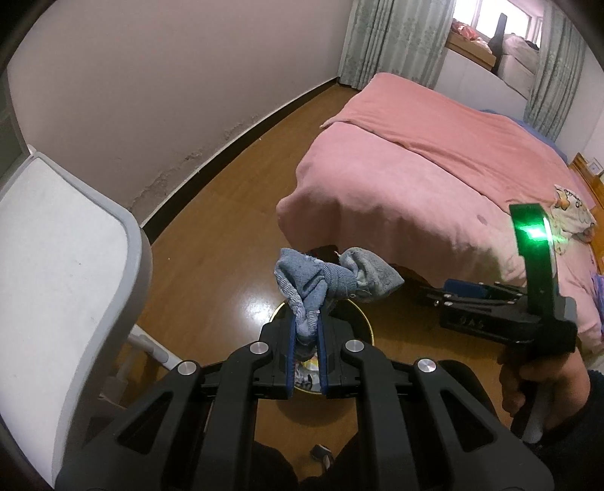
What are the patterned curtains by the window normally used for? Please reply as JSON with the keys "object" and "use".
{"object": "curtains", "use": "covering the window to block light and give privacy"}
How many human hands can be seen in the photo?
Just one hand
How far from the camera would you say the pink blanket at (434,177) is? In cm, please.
Roughly 60.3 centimetres.
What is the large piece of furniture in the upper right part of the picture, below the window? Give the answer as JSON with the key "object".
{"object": "bed"}
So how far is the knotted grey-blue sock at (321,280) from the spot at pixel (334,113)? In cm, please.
Roughly 201.0 centimetres.
